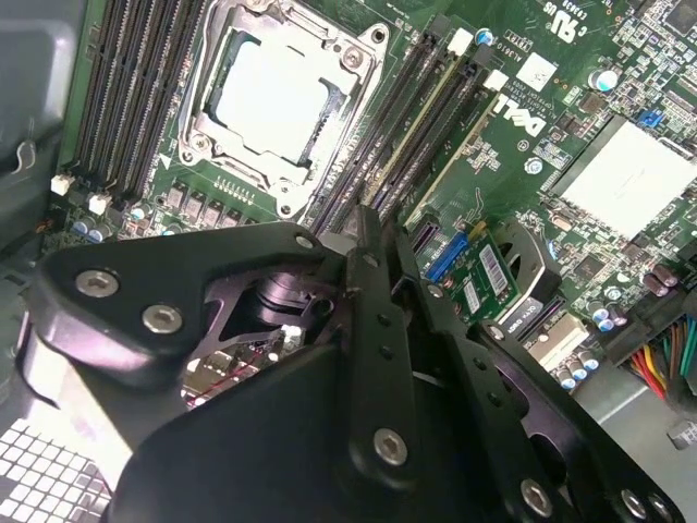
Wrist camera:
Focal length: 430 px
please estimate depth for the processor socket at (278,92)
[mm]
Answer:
193 millimeters
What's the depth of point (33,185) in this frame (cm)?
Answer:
22.1 centimeters
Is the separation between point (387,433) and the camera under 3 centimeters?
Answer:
Nope
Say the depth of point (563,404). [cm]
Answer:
10.5 centimeters
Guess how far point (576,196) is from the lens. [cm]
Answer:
20.0 centimeters
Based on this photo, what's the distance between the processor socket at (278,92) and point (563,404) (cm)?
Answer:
16.4 centimeters
